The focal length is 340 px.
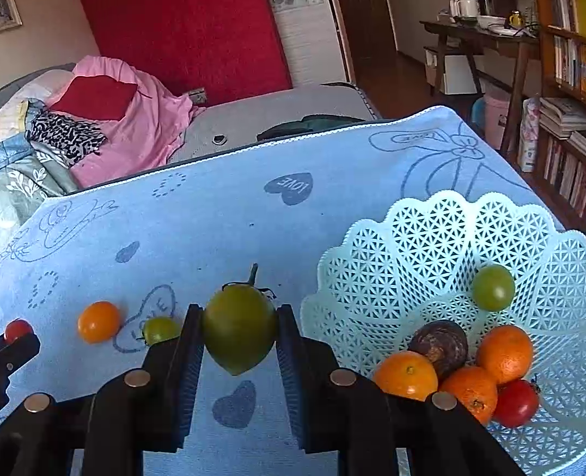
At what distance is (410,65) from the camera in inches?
149.90

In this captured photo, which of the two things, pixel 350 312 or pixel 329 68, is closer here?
pixel 350 312

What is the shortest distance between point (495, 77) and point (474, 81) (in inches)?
11.25

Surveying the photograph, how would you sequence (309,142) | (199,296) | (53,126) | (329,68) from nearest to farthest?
(199,296) → (309,142) → (53,126) → (329,68)

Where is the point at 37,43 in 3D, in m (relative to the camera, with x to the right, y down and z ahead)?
(-2.006, -1.622, 1.795)

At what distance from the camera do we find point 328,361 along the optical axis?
0.093 metres

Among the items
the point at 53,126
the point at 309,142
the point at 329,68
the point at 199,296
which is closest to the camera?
the point at 199,296

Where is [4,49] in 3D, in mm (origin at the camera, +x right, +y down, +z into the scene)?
(-2031, -1406, 1456)

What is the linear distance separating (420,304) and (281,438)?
0.455ft

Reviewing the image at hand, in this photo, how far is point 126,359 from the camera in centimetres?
25.1

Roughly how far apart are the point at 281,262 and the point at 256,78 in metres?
2.891

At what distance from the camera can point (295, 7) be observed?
2695 mm

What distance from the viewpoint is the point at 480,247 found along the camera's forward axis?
0.798 feet

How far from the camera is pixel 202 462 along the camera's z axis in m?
0.178

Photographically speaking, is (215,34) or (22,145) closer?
(22,145)

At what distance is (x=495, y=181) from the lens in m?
0.341

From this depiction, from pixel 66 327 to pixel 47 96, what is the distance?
195.5 cm

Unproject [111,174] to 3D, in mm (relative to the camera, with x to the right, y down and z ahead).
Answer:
(-718, -257, 1186)

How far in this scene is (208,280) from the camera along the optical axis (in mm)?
315

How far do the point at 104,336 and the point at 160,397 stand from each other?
0.236 m

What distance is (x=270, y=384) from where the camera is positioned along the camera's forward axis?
0.220 meters

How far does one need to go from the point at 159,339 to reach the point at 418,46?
15.037ft

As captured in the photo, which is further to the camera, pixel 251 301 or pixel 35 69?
pixel 35 69
